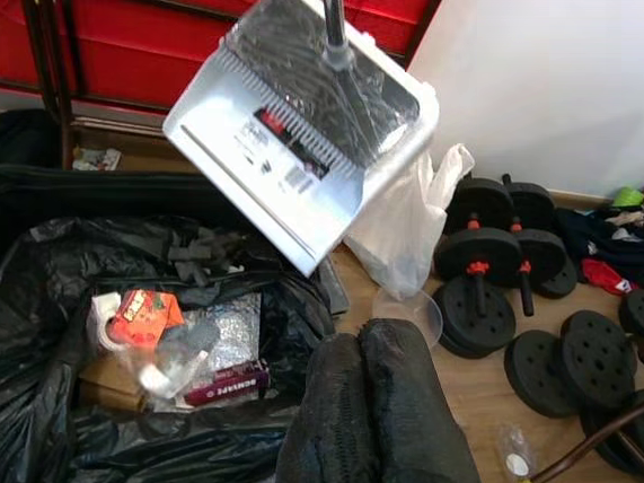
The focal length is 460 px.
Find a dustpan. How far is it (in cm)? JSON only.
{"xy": [301, 121], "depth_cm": 53.4}
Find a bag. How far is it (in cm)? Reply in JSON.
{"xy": [58, 468], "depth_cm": 56.6}
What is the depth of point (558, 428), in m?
1.077
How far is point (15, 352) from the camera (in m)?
0.572
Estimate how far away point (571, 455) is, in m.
0.941
